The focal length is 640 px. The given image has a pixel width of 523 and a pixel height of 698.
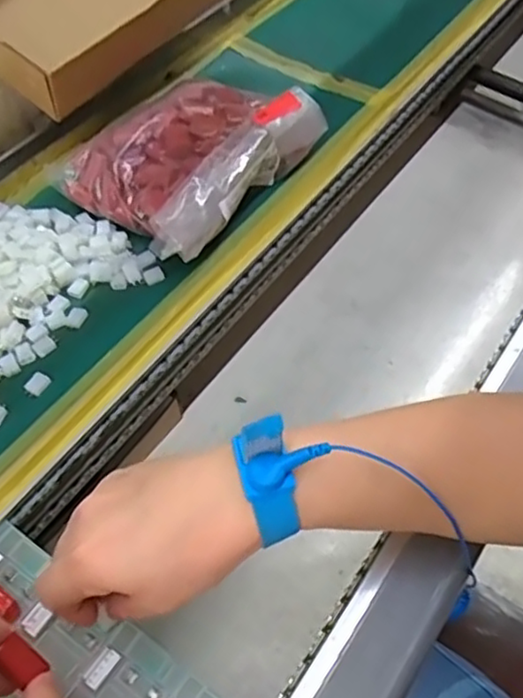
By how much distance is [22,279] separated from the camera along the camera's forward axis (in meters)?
0.448

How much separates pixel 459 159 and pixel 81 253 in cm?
43.4

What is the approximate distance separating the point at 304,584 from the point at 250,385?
16.8cm

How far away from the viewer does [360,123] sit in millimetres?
569

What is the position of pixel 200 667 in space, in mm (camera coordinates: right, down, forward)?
(-40, 211, 422)

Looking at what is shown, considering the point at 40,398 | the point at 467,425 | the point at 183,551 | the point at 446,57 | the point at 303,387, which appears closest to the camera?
the point at 183,551

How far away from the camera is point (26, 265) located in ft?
1.495

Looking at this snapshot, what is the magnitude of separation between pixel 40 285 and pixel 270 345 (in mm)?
198

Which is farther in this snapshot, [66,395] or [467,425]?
[66,395]

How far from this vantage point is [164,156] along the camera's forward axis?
483 mm

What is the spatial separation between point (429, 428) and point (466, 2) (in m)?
0.532

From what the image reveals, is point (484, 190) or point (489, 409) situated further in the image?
point (484, 190)

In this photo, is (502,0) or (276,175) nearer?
(276,175)

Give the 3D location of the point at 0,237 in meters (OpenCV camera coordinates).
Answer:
(-0.189, -0.080, 0.470)

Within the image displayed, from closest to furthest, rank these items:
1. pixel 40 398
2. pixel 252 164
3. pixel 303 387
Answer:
1. pixel 40 398
2. pixel 252 164
3. pixel 303 387

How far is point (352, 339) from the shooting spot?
1.904 feet

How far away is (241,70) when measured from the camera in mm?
612

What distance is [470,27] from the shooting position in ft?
2.116

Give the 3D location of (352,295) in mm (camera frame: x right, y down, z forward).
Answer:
(85, -50, 603)

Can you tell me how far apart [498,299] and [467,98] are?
26.5 centimetres

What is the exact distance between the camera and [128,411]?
427 mm

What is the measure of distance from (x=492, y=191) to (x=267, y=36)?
11.20 inches

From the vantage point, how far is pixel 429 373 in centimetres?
56.3
